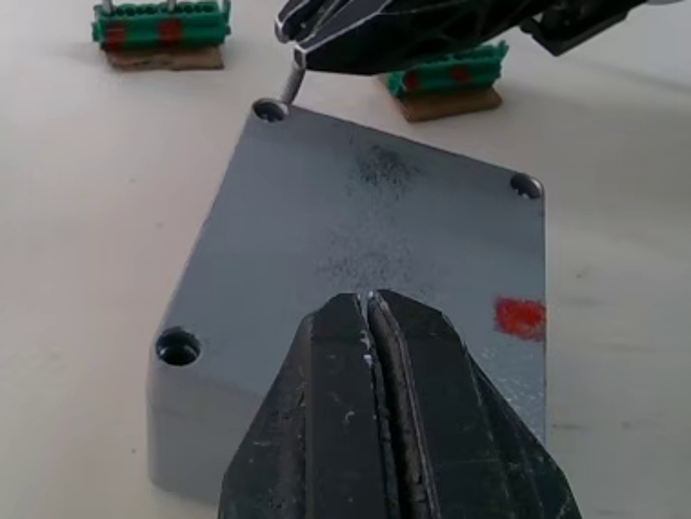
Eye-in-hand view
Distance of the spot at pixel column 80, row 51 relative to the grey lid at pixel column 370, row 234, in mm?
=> Roughly 171mm in a straight line.
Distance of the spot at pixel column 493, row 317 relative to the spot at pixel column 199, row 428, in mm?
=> Roughly 61mm in a straight line.
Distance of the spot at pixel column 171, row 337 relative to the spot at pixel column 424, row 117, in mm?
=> Roughly 169mm in a straight line.
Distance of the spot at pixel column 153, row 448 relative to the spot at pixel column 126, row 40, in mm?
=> Roughly 158mm in a straight line.
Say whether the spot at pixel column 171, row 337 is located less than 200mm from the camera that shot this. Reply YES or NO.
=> YES
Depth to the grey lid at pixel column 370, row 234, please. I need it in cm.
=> Around 14.8cm.
